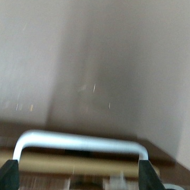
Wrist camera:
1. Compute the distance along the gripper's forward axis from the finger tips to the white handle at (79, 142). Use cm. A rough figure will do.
About 8cm along the axis.
